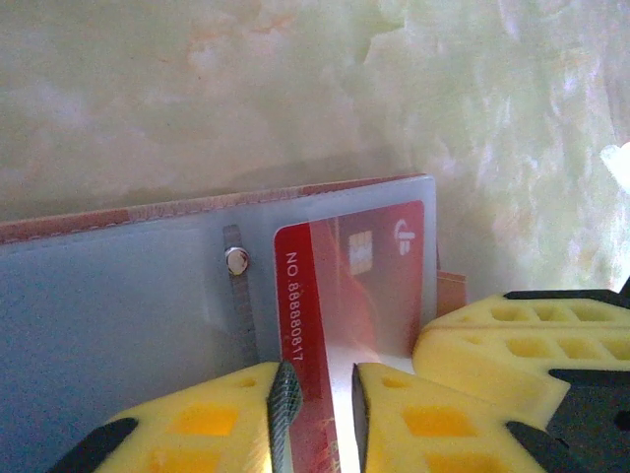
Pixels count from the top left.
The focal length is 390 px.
How far does the surface at 527,348 lie from the point of view of this shot? Reply in plain English. -> It's about 4.3in away.
Order the surface at 457,103 and the surface at 307,29 by distance to the camera: which is closest? Reply in plain English. -> The surface at 307,29 is nearer the lens.
From the camera's point of view, which is nearer: the surface at 619,123 or the surface at 572,392? Reply in plain English. -> The closer one is the surface at 572,392.
What's the camera depth reading for the surface at 97,84? Reply in plain English. -> Around 3.0in.
How far from the surface at 307,29 is the surface at 619,123? Reply in plain English. -> The distance is about 12.3in.
Estimate the distance from the camera to the surface at 339,196. Reply in plain English. -> Roughly 3.7in from the viewpoint.
distance from the surface at 97,84 to the surface at 339,196? Reply in plain English. -> About 2.2in.
